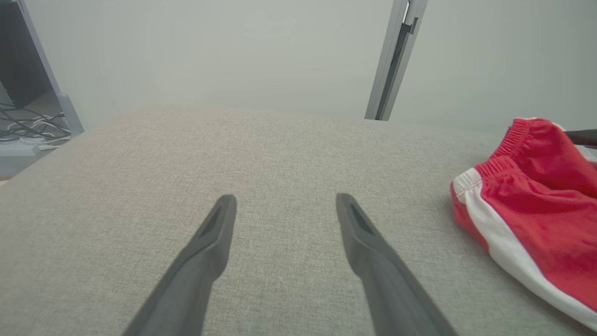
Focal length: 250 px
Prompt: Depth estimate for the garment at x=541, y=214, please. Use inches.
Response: Looks like 7.4 in.

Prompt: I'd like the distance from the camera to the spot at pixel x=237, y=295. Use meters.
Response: It's about 0.169 m away.

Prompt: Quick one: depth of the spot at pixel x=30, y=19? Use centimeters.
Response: Roughly 63.8 cm from the viewpoint.

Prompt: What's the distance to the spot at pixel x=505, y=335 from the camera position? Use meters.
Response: Close to 0.161 m.

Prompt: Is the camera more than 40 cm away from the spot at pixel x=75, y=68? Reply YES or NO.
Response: YES

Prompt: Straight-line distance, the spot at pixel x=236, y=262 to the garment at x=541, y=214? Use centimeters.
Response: About 23.0 cm apart.

